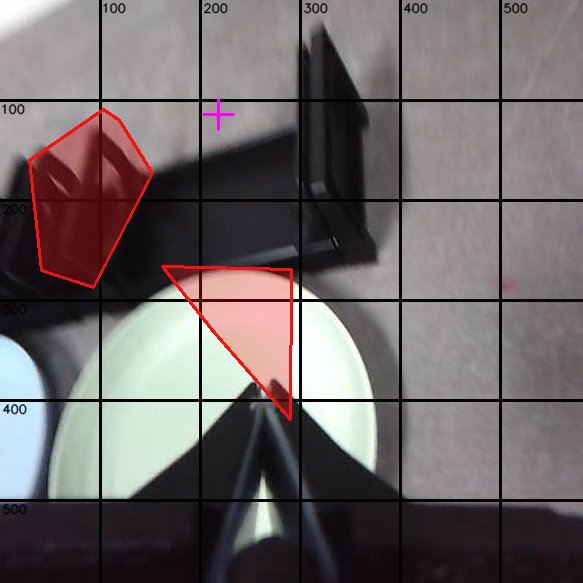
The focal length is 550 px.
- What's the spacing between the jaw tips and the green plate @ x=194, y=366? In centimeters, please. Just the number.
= 22.3
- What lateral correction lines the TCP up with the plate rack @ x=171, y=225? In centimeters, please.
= left 6.9
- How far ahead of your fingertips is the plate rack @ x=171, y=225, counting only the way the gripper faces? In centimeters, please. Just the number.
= 28.6
